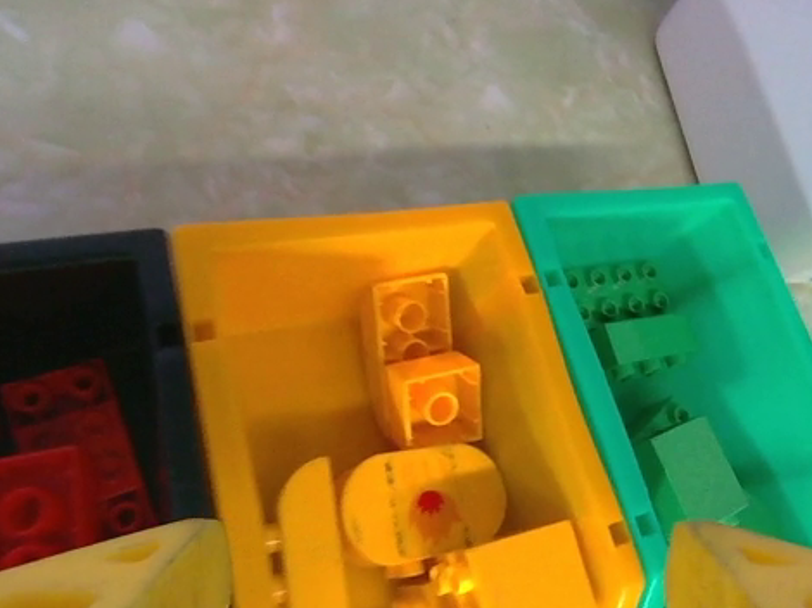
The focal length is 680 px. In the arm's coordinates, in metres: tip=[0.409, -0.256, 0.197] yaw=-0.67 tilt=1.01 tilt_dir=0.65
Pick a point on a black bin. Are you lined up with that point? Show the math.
Black bin: pixel (147, 275)
Spot straight below the gripper: (283, 574)
Gap right in the image: about -0.054 m
Gap up in the image: about 0.077 m
Image right, in the arm's axes = (cos(yaw), sin(yaw)) = (cos(-0.67), sin(-0.67)) = (0.784, -0.621)
Image up, in the arm's axes = (-sin(yaw), cos(yaw)) = (0.621, 0.784)
Move = gap right * image right + gap up * image up = -0.054 * (0.784, -0.621) + 0.077 * (0.621, 0.784) = (0.005, 0.094) m
New position = tip + move = (0.409, -0.256) + (0.005, 0.094) = (0.414, -0.162) m
Distance to move = sqrt(0.005^2 + 0.094^2) = 0.094 m
Lined up (within 0.02 m)? 0.094 >= 0.02, so no
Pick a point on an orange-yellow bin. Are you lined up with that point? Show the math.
Orange-yellow bin: pixel (251, 335)
Spot straight below the gripper: (283, 574)
Gap right in the image: about -0.019 m
Gap up in the image: about 0.091 m
Image right, in the arm's axes = (cos(yaw), sin(yaw)) = (cos(-0.67), sin(-0.67)) = (0.784, -0.621)
Image up, in the arm's axes = (-sin(yaw), cos(yaw)) = (0.621, 0.784)
Move = gap right * image right + gap up * image up = -0.019 * (0.784, -0.621) + 0.091 * (0.621, 0.784) = (0.042, 0.083) m
New position = tip + move = (0.409, -0.256) + (0.042, 0.083) = (0.451, -0.173) m
Distance to move = sqrt(0.042^2 + 0.083^2) = 0.093 m
Lined up (within 0.02 m)? 0.093 >= 0.02, so no
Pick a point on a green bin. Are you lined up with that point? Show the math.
Green bin: pixel (785, 406)
Spot straight below the gripper: (283, 574)
Gap right in the image: about 0.201 m
Gap up in the image: about 0.072 m
Image right, in the arm's axes = (cos(yaw), sin(yaw)) = (cos(-0.67), sin(-0.67)) = (0.784, -0.621)
Image up, in the arm's axes = (-sin(yaw), cos(yaw)) = (0.621, 0.784)
Move = gap right * image right + gap up * image up = 0.201 * (0.784, -0.621) + 0.072 * (0.621, 0.784) = (0.202, -0.068) m
New position = tip + move = (0.409, -0.256) + (0.202, -0.068) = (0.611, -0.324) m
Distance to move = sqrt(0.202^2 + (-0.068)^2) = 0.213 m
Lined up (within 0.02 m)? 0.213 >= 0.02, so no
